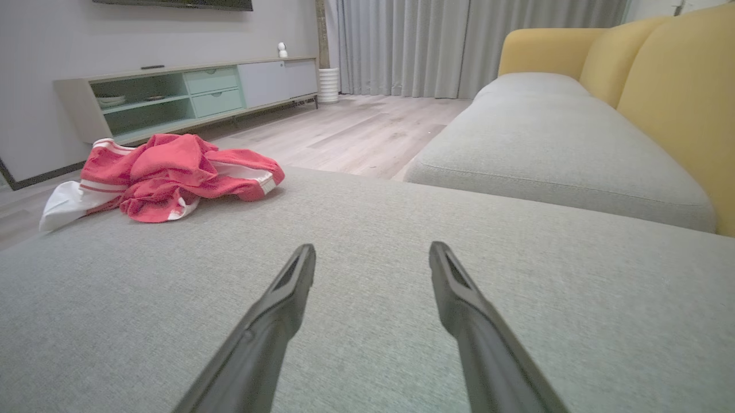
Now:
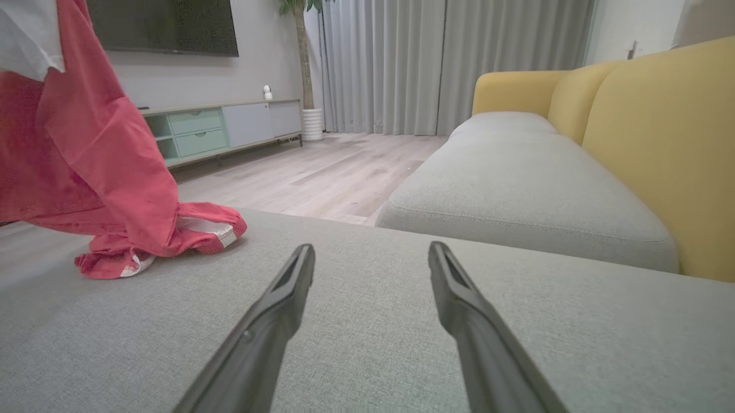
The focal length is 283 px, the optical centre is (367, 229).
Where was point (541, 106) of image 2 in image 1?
[574, 67]
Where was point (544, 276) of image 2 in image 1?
[587, 228]
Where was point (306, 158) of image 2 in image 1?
[322, 121]
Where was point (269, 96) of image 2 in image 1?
[284, 54]
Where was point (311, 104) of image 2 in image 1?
[327, 63]
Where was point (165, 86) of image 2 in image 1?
[179, 43]
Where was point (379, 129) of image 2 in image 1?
[397, 91]
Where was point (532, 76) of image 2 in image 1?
[566, 34]
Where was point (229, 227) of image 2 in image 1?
[269, 174]
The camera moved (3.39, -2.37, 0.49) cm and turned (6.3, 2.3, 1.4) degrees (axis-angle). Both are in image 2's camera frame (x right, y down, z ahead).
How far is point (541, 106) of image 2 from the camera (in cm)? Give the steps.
In image 1: (574, 67)
Lens distortion: small
With the camera's turn undone = (574, 67) rotated by (-6.3, -2.3, -1.4) degrees = (543, 105)
Disparity in x = 543 - 541 = 2 px, too small to triangulate
Depth: about 227.1 cm
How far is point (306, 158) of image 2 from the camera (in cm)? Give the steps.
In image 1: (322, 121)
Lens distortion: small
With the camera's turn undone = (322, 121) rotated by (-6.3, -2.3, -1.4) degrees = (310, 156)
Disparity in x = 310 - 306 = 4 px, too small to triangulate
Depth: about 265.2 cm
